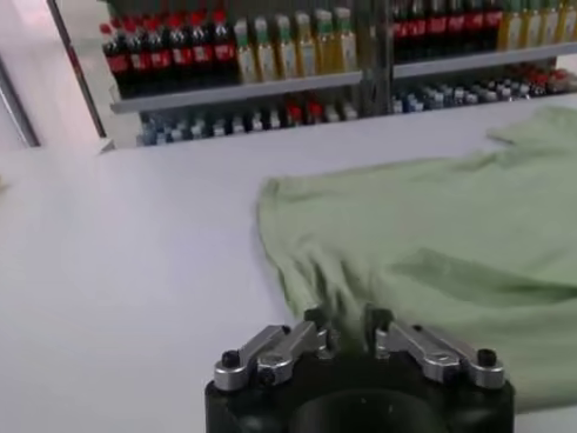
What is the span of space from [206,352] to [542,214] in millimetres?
339

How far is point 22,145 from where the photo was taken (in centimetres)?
212.6

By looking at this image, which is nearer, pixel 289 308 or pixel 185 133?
pixel 289 308

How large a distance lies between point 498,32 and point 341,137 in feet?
3.903

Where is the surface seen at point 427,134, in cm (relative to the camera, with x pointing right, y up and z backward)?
(21.8, 12.8, -58.7)

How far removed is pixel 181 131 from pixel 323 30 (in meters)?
0.638

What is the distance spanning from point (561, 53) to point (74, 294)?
1.760 meters

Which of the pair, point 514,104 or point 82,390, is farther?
point 514,104

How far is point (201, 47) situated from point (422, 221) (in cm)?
120.4

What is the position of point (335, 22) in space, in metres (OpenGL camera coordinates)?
(0.171, 0.692, -1.367)

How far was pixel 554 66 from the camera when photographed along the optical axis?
1.718m

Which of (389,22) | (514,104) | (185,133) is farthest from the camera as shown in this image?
(185,133)

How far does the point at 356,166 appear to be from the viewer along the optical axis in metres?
0.521

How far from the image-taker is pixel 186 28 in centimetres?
133.0

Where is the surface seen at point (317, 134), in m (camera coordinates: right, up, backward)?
(0.051, 0.136, -0.643)

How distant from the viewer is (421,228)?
370mm

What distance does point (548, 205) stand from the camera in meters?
0.375

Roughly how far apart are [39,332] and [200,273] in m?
0.132

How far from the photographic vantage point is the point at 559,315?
0.782ft

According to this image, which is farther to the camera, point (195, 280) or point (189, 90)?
point (189, 90)

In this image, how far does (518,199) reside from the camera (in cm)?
39.0

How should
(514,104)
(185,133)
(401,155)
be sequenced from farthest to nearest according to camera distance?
(185,133)
(514,104)
(401,155)

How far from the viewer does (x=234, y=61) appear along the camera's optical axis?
1380mm
